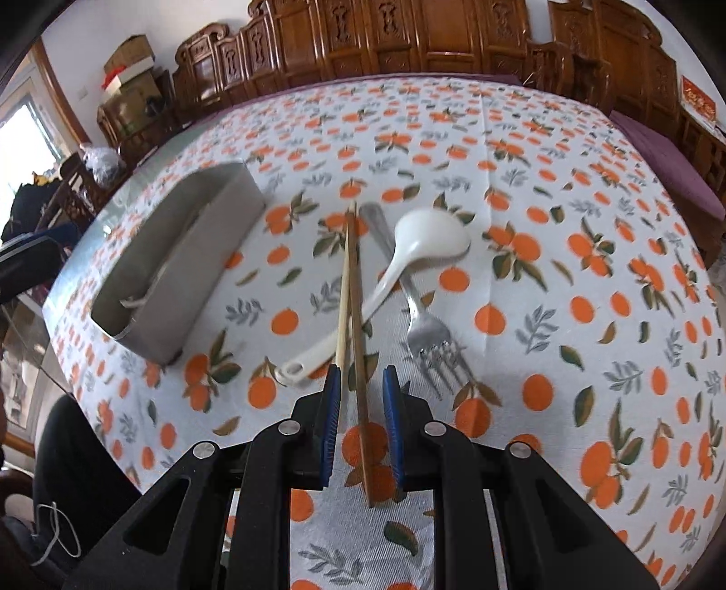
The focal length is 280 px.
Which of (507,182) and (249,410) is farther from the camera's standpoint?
(507,182)

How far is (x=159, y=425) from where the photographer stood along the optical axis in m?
0.166

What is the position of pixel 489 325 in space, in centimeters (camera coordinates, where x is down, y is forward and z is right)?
(1.2, 16.0, 7.9)

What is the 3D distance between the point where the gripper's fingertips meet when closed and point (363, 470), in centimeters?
5.0

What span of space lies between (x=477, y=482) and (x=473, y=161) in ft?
0.962

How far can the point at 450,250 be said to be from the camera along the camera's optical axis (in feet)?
0.599

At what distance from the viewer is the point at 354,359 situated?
16.7 centimetres

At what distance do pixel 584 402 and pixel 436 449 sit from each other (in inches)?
4.84

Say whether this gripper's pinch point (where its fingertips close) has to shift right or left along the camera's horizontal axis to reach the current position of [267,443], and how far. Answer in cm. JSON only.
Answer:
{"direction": "left", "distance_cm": 2.8}

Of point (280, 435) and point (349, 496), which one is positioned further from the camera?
point (349, 496)

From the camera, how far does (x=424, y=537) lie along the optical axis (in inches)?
4.15

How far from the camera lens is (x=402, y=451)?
0.074 m

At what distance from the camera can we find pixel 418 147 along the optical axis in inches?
11.13

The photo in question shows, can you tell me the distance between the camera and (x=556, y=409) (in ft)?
0.406

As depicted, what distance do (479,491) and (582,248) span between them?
0.215 m

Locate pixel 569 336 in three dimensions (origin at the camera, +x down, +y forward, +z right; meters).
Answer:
(0.020, 0.143, 0.134)

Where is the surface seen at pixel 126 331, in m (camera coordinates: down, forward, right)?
(0.018, 0.150, -0.172)

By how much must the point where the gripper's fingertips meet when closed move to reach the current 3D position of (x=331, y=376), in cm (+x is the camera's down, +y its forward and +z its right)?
(-0.8, -1.8, -1.3)

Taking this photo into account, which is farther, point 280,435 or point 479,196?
point 479,196

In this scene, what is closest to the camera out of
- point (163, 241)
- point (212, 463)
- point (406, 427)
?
point (212, 463)

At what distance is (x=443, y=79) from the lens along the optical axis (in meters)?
0.450

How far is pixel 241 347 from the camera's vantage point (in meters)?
0.188

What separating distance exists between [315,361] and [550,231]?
209 mm

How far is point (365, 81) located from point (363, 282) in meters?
0.611

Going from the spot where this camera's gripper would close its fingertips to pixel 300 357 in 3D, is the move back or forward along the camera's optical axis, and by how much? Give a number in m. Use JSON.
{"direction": "forward", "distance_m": 0.037}

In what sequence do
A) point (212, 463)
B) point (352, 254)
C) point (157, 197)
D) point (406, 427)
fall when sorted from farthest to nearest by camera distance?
point (157, 197)
point (352, 254)
point (406, 427)
point (212, 463)

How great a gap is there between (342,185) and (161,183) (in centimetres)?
48.5
